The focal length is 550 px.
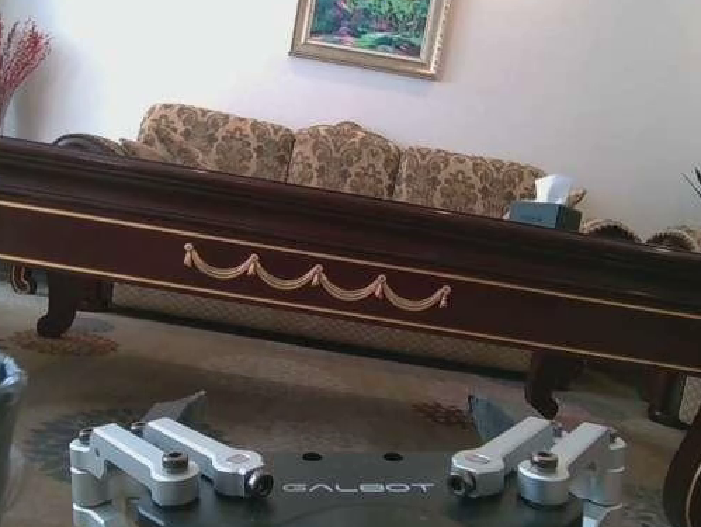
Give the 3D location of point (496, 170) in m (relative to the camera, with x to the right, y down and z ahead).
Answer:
(0.703, -0.449, 2.731)

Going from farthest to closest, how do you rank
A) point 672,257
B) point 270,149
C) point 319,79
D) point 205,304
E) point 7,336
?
point 319,79, point 270,149, point 205,304, point 7,336, point 672,257

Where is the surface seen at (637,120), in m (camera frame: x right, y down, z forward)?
(1.528, -0.766, 3.057)

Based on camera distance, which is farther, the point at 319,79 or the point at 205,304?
the point at 319,79

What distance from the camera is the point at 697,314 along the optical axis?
3.194 feet

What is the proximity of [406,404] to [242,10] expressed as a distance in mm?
2316

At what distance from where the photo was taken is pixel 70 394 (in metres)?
1.169

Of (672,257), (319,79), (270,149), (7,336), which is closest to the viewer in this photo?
(672,257)

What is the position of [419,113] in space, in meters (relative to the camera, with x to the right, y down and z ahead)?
(0.364, -0.805, 3.000)

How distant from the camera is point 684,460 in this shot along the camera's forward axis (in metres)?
1.020

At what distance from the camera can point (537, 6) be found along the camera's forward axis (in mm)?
3007

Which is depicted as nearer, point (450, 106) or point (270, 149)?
point (270, 149)

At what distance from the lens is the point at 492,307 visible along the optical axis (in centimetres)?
95.4

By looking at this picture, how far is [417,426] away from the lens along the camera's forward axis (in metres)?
1.391

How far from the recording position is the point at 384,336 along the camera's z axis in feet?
6.836

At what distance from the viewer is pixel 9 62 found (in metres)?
2.721

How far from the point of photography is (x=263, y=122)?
2.705m

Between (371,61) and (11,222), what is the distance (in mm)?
2404

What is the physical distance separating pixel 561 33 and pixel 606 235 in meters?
1.476

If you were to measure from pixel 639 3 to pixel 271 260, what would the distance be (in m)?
3.020

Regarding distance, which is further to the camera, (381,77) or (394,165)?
(381,77)

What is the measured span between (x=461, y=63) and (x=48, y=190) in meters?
2.555

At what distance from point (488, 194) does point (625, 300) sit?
1.788 meters
